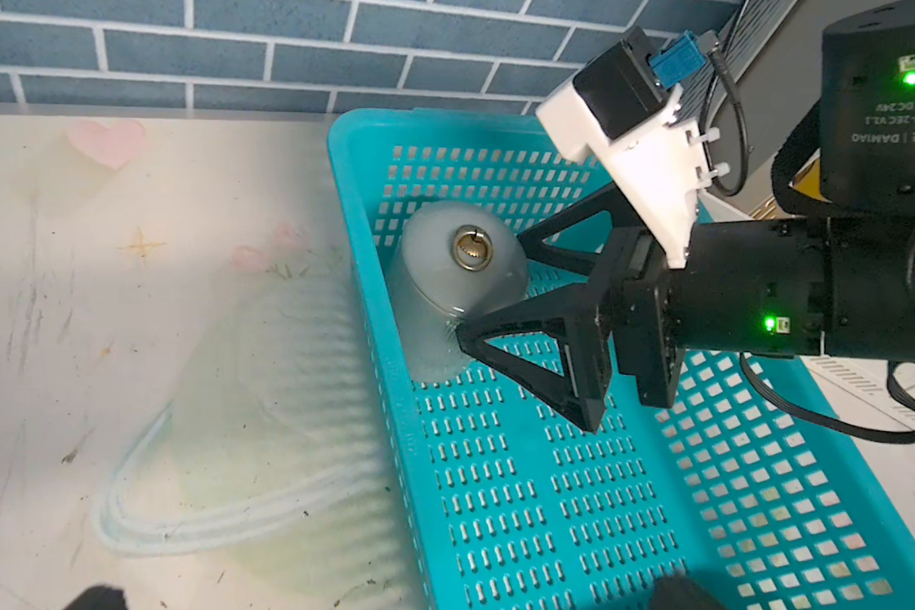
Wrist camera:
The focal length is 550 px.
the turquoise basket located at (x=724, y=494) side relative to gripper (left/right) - Right
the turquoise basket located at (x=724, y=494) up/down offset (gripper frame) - Down 18 cm
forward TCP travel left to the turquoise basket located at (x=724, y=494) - 19 cm
